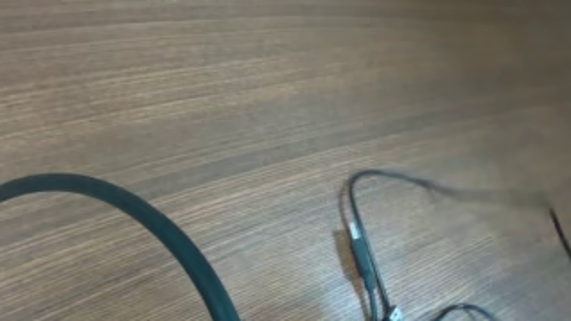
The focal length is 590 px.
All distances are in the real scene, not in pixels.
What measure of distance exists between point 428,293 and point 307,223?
0.112 metres

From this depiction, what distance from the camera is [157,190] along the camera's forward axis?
1.206 feet

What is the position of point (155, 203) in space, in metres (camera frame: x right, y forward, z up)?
(-0.082, 0.363, -0.027)

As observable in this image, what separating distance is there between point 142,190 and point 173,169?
0.028m

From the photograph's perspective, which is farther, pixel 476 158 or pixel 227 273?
pixel 476 158

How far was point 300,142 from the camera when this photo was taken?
1.488ft

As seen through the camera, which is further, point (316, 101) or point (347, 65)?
point (347, 65)

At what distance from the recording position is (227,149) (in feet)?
1.359

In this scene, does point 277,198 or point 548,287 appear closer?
point 277,198

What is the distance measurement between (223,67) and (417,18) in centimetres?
26.9

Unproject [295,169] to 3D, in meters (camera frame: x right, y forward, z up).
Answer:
(0.007, 0.437, -0.007)

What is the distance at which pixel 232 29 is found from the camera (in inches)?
18.93

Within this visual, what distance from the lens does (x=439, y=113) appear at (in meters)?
0.566

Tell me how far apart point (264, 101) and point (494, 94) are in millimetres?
299

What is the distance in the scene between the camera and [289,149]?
1.459 feet

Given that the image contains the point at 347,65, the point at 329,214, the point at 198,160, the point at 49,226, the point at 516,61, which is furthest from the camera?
the point at 516,61

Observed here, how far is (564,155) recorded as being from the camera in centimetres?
64.6

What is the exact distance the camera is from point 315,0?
0.556 metres

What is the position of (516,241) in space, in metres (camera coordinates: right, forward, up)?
(0.208, 0.529, -0.074)

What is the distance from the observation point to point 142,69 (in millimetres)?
413

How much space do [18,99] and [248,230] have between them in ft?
0.542

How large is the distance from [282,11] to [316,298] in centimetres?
26.2

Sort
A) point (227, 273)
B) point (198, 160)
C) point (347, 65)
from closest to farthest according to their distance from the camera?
point (227, 273)
point (198, 160)
point (347, 65)
